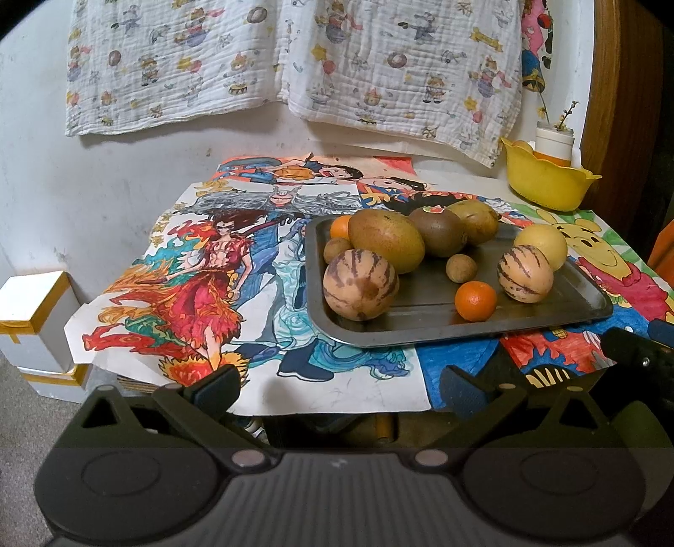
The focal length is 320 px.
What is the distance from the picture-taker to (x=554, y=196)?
17.90 inches

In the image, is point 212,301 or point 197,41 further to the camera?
point 197,41

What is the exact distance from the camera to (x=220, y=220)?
32.8cm

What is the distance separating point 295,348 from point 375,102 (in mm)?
490

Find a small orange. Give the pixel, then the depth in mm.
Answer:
(477,300), 214 mm

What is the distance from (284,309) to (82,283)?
0.86 m

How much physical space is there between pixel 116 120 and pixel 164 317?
55.2 centimetres

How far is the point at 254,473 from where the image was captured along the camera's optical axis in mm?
49

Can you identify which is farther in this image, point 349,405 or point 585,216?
point 585,216

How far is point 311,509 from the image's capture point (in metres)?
0.04

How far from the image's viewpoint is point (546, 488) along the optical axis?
3.7cm

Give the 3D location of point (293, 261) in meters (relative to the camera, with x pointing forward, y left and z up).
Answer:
(0.293, 0.044, 0.029)

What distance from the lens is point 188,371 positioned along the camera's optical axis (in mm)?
177

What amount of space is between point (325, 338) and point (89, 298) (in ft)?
3.05

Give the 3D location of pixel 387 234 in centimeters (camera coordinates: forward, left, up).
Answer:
(24.9, -3.8, 4.7)

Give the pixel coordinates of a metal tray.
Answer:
[547,313]

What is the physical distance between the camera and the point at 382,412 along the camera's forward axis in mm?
165

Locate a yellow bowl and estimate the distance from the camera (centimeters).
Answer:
(546,183), 44.6 centimeters

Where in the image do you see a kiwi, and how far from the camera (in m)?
(438, 231), 0.286 m

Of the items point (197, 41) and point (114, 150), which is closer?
point (197, 41)

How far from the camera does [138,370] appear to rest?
15.2 cm

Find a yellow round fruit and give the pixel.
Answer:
(541, 243)
